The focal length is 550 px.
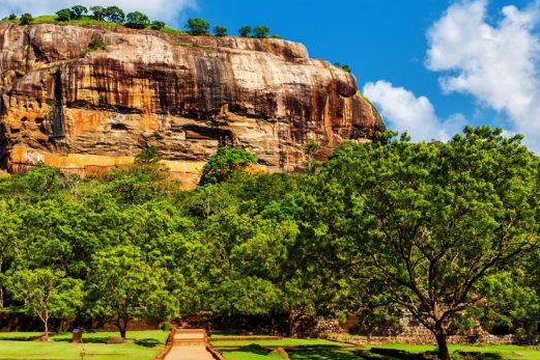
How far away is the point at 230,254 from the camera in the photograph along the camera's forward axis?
4369 cm

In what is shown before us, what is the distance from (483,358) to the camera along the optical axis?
25.3 meters

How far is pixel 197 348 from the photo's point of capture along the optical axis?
2873 cm

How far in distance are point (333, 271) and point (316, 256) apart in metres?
1.08

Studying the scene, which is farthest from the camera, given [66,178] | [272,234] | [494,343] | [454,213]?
[66,178]

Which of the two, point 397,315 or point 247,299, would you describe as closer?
point 397,315

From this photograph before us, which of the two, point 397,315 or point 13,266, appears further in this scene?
point 13,266

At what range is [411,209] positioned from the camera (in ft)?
70.7

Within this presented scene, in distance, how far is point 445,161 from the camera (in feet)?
76.3

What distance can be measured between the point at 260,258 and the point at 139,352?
15.8m

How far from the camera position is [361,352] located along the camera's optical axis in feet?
85.8

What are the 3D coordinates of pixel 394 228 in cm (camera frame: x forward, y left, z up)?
(2255, -475, -198)

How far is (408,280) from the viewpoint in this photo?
78.2 feet

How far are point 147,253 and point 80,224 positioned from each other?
7.47 metres

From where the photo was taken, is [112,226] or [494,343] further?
[112,226]

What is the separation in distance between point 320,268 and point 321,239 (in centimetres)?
147

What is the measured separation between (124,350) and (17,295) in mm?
10355

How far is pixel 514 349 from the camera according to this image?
32.0 metres

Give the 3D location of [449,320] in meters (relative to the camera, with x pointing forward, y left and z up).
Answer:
(29.09, -8.86, -7.14)

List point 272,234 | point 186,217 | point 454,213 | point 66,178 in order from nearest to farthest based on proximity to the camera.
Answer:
point 454,213 < point 272,234 < point 186,217 < point 66,178

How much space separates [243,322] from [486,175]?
2642 centimetres

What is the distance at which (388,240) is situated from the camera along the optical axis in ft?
75.3

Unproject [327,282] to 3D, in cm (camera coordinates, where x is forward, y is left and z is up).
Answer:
(2475, -243, -459)
